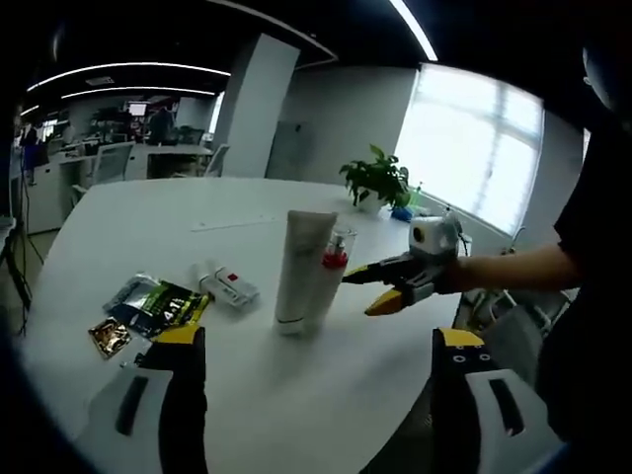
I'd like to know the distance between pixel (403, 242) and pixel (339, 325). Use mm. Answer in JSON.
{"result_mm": 600}
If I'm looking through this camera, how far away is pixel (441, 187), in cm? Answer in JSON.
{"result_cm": 205.6}
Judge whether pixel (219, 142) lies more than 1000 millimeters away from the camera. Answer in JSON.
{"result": true}
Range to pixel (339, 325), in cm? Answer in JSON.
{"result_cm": 32.8}
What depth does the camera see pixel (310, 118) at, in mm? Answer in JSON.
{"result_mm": 3046}
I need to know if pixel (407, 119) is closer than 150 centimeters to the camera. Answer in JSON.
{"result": false}
